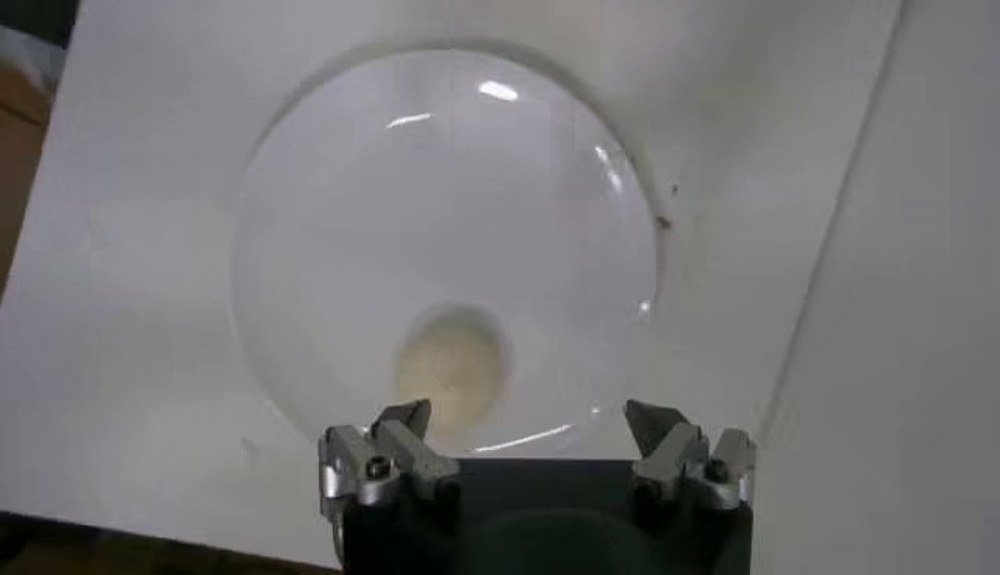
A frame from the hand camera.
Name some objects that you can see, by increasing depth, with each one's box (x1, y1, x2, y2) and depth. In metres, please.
- white plate: [233, 50, 658, 455], 0.379 m
- beige round ball: [397, 317, 505, 438], 0.397 m

